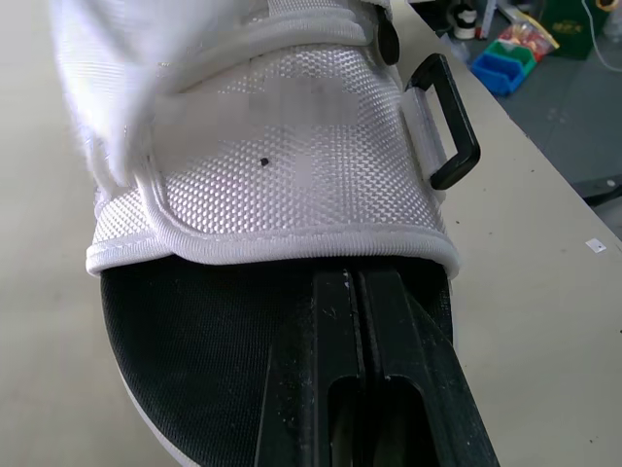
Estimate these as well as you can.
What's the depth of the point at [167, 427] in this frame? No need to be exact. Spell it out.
Ninety-one millimetres

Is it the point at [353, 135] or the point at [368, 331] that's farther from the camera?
The point at [353, 135]

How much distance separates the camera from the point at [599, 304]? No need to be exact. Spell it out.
One hundred thirty-eight millimetres

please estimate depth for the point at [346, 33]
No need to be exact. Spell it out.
One hundred three millimetres

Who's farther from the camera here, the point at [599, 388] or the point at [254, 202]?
The point at [599, 388]

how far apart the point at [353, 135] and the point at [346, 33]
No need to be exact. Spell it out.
Thirty-one millimetres

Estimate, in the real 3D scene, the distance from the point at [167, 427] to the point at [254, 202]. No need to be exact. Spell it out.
Fifty-eight millimetres

